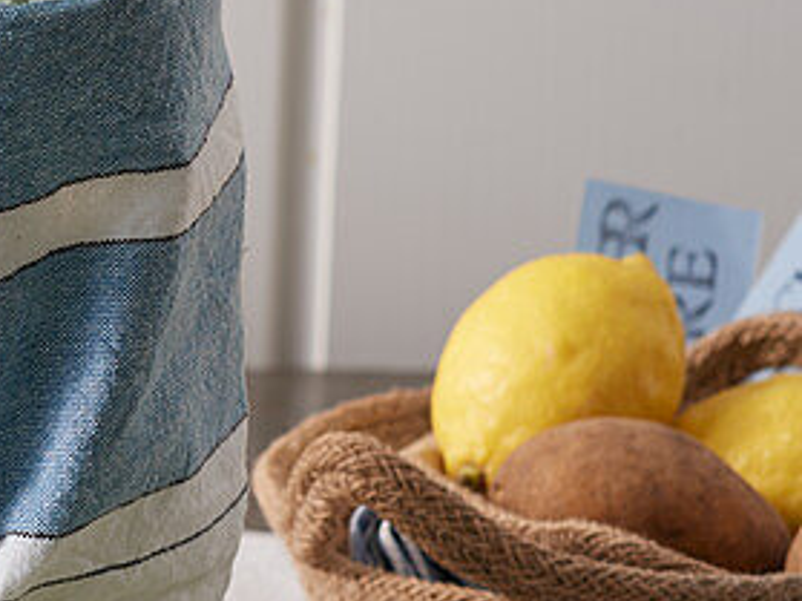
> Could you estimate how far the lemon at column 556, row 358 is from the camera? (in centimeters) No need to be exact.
131
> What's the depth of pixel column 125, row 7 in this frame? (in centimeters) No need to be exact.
108
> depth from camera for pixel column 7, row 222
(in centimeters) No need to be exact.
107
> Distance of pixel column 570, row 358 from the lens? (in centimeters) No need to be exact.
131
